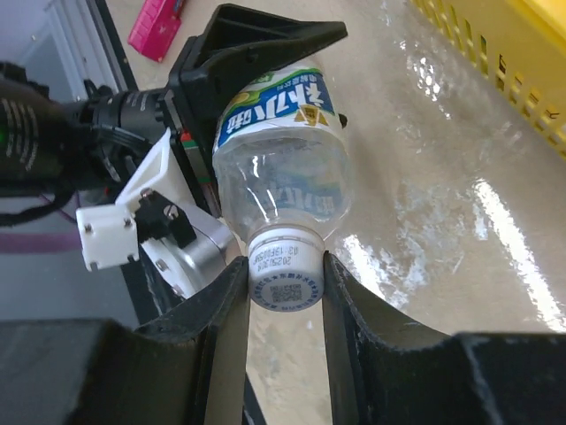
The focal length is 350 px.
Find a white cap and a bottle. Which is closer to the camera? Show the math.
White cap: at (286, 254), depth ~ 12.7 cm
Bottle: at (281, 164), depth ~ 14.8 cm
Comparison: 12.7 < 14.8
Answer: white cap
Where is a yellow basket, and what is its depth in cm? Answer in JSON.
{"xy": [511, 39], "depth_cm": 17.5}
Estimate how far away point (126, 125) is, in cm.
19.0
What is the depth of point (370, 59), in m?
0.35
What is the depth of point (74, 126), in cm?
18.9
